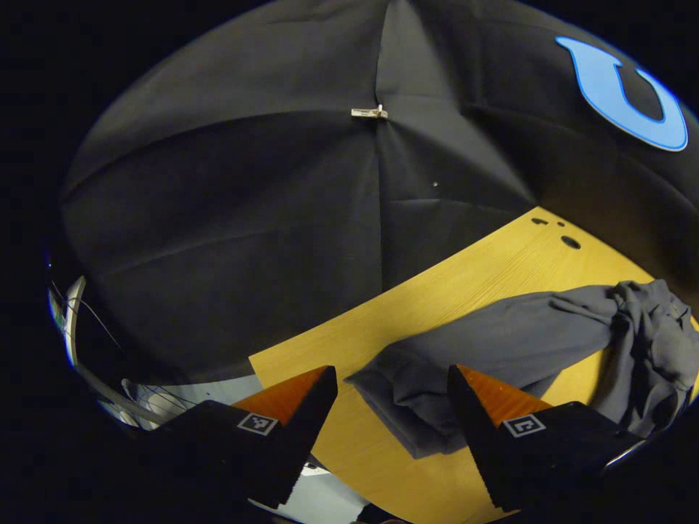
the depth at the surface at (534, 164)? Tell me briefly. From where the picture was taken, the surface at (534, 164) is about 16.2 inches away.
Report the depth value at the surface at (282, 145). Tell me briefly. The surface at (282, 145) appears at a camera distance of 18.1 inches.
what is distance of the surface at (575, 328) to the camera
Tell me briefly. The surface at (575, 328) has a depth from the camera of 6.7 inches.
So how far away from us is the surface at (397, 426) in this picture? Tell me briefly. From the viewpoint of this photo, the surface at (397, 426) is 5.5 inches away.
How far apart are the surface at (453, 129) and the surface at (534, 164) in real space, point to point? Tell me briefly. The estimated distance from the surface at (534, 164) to the surface at (453, 129) is 9.7 inches.
